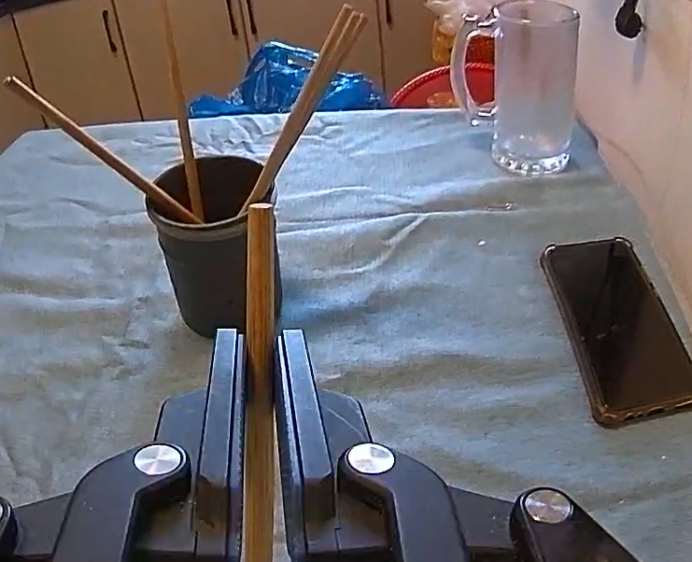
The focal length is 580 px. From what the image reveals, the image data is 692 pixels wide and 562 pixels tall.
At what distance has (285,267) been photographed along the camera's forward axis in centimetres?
44.6

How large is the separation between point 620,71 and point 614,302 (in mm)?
491

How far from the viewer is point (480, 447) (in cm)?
31.5

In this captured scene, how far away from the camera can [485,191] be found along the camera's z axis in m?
0.505

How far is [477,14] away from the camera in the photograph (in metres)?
1.146

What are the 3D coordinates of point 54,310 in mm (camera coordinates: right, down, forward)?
(-228, 29, 413)

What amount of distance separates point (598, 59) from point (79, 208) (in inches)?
29.97

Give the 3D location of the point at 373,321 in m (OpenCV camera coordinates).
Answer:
(0.019, 0.028, 0.397)

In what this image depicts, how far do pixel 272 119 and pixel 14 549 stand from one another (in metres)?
0.616

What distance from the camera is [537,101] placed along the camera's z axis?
0.485m

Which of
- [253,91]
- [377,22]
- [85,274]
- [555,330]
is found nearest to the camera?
[555,330]

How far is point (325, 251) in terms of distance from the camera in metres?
0.456

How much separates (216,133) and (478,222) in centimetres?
32.5

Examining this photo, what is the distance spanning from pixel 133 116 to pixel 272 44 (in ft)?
2.616

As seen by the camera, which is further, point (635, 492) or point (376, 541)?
point (635, 492)

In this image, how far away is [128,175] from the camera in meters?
0.317

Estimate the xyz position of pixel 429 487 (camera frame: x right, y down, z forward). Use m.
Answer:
(0.013, 0.031, 0.081)

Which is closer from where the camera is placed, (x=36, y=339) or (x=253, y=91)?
(x=36, y=339)

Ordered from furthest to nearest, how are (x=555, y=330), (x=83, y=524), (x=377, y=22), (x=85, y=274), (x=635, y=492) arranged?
(x=377, y=22) > (x=85, y=274) > (x=555, y=330) > (x=635, y=492) > (x=83, y=524)

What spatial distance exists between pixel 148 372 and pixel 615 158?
0.715 m

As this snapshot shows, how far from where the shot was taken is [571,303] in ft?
1.268

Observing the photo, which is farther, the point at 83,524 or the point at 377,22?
the point at 377,22

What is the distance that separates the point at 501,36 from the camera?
468 millimetres
